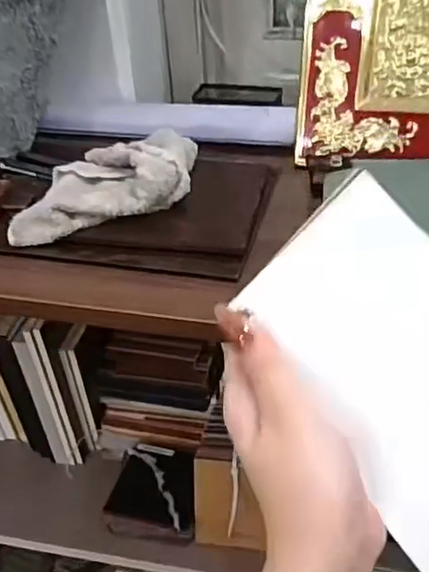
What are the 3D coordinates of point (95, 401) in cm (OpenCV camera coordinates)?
(-15.1, 15.2, 73.5)

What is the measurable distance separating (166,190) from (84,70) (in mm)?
248

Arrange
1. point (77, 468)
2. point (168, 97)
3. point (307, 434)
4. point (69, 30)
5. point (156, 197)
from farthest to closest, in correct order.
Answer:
point (168, 97)
point (77, 468)
point (69, 30)
point (156, 197)
point (307, 434)

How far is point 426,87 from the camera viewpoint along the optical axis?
1.755 feet

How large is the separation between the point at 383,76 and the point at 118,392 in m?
0.462

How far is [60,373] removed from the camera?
67.0 centimetres

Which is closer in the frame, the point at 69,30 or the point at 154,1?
the point at 69,30

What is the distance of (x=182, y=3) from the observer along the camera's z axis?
2.576 ft

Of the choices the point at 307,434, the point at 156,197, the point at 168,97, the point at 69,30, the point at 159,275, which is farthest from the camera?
the point at 168,97

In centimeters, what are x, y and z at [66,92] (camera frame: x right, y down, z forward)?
(-15.4, -19.8, 65.1)

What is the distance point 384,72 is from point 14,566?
0.838 metres

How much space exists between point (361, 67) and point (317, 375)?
1.256 ft

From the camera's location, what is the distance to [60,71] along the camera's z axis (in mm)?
642

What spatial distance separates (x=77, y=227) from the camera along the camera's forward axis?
1.555ft

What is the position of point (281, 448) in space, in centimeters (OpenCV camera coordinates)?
(2.7, 6.5, 22.0)

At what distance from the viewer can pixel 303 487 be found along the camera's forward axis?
0.695 feet

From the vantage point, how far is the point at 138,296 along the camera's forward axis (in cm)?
51.3

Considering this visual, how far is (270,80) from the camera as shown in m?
0.833

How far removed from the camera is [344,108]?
0.552 meters

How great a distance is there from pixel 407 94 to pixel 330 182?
0.117 m

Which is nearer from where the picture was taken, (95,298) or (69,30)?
(95,298)

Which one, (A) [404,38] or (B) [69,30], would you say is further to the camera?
(B) [69,30]

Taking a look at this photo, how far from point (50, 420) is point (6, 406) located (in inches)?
3.39
